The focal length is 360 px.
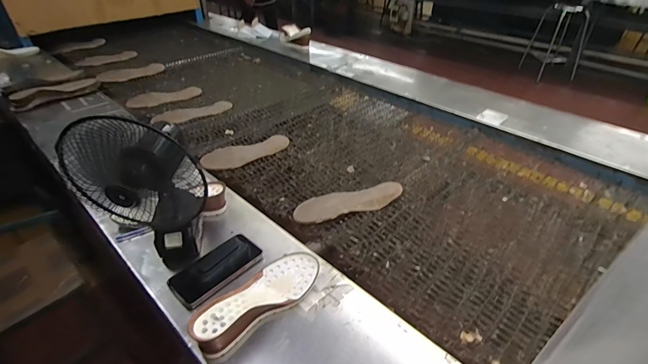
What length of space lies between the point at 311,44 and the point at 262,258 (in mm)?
1411

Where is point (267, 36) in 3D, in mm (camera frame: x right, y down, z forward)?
(-310, -794, 1949)

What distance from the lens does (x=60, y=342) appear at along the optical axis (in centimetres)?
118.2

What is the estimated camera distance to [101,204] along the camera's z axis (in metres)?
0.593

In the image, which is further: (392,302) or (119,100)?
(119,100)

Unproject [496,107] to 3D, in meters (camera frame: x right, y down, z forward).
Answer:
(0.584, -0.251, 1.212)

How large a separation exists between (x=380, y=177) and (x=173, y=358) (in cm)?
103.5

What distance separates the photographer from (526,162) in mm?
995

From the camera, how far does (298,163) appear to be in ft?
3.321

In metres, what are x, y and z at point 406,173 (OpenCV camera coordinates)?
(0.220, -0.022, 0.952)

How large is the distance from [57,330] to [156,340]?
308mm

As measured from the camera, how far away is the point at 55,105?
121.1 cm

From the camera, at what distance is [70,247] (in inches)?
61.73

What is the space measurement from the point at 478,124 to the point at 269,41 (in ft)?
4.190

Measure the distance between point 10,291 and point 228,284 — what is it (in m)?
0.713

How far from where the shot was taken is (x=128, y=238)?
0.726m

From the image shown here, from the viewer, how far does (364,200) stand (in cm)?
82.5

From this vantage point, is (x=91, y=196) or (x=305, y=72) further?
(x=305, y=72)

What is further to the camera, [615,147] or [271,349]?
[615,147]

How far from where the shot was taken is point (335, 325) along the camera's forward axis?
567 mm

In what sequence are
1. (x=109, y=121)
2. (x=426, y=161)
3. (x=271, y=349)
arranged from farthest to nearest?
(x=426, y=161) → (x=271, y=349) → (x=109, y=121)

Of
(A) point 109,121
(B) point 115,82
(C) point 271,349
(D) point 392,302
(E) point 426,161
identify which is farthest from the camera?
(B) point 115,82

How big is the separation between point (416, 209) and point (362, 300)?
30.3 centimetres
